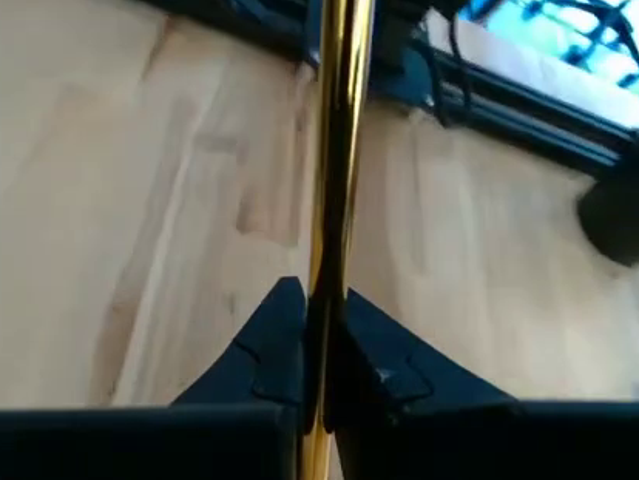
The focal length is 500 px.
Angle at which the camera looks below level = 52°
